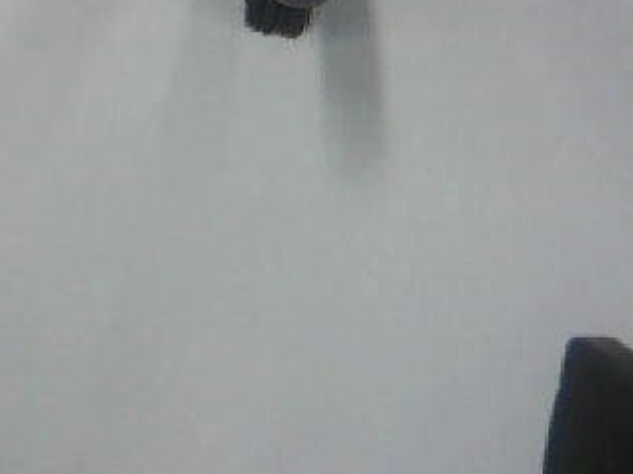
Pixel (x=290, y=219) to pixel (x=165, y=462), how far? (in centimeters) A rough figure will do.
Around 14 centimetres.

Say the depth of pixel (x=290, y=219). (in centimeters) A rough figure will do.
Around 48 centimetres.

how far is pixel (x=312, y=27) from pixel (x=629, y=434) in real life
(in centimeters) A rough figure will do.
Around 48 centimetres.

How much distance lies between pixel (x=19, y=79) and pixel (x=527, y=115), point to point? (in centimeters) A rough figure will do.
Around 27 centimetres.

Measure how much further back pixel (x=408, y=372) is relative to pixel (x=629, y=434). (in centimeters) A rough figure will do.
Around 32 centimetres.

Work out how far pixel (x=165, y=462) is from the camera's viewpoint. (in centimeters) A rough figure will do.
Around 39 centimetres.

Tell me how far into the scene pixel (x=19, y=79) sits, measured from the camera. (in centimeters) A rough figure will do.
Around 51 centimetres.

